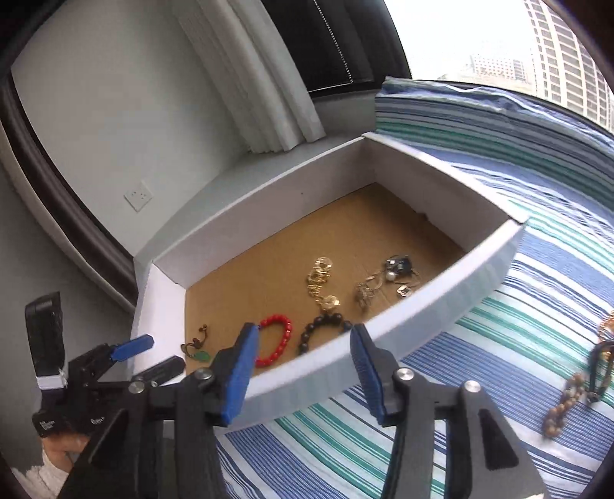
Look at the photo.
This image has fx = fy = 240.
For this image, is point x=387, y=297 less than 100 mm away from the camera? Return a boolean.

false

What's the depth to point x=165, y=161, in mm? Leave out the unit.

723

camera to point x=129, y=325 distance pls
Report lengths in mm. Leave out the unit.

704

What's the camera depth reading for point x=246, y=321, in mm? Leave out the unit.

334

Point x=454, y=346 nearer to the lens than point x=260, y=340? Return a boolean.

true

